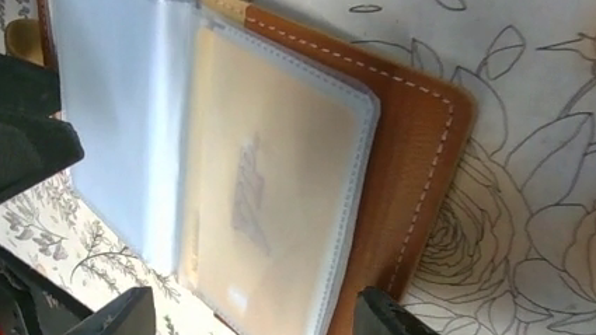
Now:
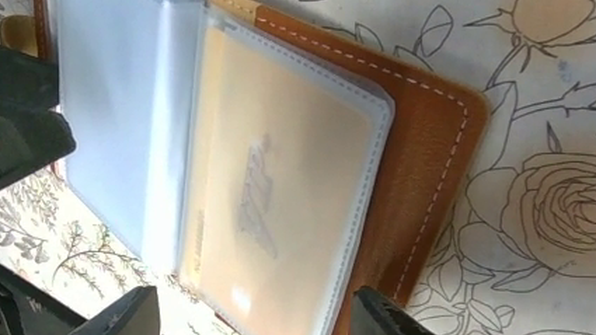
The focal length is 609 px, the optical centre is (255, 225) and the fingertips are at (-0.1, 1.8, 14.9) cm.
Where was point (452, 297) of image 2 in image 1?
[502, 334]
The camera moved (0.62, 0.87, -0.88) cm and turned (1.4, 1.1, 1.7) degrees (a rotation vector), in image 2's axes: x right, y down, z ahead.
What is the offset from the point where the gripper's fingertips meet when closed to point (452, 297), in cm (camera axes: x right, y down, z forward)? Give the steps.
Same point in image 1: (502, 334)
Lens distortion: small
Without the rotation = (502, 334) rotated by (-1.4, -1.1, -1.7) degrees = (493, 341)
Parallax in y = 341 − 297 = 44 px
Pixels from centre = 341 − 225 = 116 px
Depth = (focal length × move down − pixels from centre × move ahead) / parallax = (609 × 0.87 − 116 × (-0.88)) / 44 = (529.83 − (-102.08)) / 44 = 631.91 / 44 = 14.4 cm
Right of the camera = (x − centre x) × depth / focal length = (452 − 255) × 14.4 / 609 = 4.7 cm
Down from the camera = (y − centre y) × depth / focal length = (297 − 225) × 14.4 / 609 = 1.7 cm
From the fingertips = (right, down, depth) − fingertips = (4.7, 1.7, 14.4) − (-0.1, 1.8, 14.9) = (4.8, -0.1, -0.5) cm
Between the fingers? maybe
